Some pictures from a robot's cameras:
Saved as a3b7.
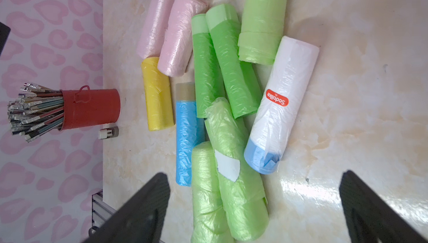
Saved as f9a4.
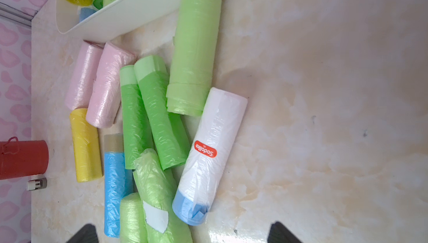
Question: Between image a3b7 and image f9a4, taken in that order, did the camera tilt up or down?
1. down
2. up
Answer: 2

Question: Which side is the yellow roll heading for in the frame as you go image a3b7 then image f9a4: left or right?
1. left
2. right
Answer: 1

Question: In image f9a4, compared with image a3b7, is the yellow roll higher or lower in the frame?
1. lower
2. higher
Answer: 1

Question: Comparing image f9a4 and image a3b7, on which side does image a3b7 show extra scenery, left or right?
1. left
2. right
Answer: 1

